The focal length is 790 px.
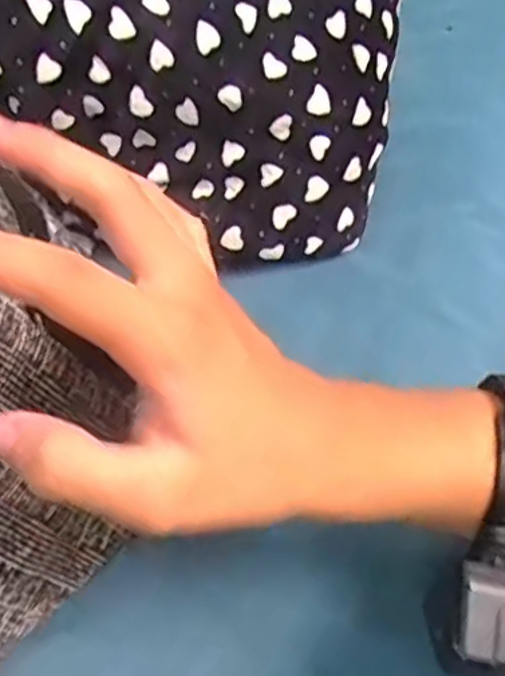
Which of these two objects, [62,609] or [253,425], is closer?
[253,425]

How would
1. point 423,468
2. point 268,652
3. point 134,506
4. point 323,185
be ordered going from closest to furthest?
1. point 134,506
2. point 423,468
3. point 268,652
4. point 323,185

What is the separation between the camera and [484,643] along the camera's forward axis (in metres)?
0.25

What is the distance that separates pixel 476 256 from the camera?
0.43 metres

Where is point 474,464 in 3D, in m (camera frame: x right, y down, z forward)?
(0.074, 0.042, 0.259)

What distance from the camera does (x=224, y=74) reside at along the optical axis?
36.0 cm

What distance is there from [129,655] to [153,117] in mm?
240

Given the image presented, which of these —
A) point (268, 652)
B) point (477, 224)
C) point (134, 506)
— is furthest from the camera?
point (477, 224)

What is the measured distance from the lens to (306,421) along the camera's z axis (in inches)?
9.97

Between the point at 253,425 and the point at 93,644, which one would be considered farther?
the point at 93,644

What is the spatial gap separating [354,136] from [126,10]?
12.3 centimetres

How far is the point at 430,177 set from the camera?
456 millimetres

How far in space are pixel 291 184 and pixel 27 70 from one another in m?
0.13

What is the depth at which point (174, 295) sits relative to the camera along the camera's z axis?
23.9 cm

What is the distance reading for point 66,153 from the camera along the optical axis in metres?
0.23

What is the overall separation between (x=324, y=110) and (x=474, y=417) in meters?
0.18

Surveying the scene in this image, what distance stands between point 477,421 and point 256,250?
17.8cm

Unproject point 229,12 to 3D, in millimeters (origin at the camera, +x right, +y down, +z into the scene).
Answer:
(-10, -150, 355)

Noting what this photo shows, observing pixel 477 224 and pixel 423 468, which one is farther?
pixel 477 224

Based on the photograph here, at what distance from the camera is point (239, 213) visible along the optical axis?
40.4 cm

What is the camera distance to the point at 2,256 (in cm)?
21.4

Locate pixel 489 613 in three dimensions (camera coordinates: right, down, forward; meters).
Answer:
(0.076, 0.088, 0.252)

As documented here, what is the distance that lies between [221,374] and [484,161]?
29.6cm
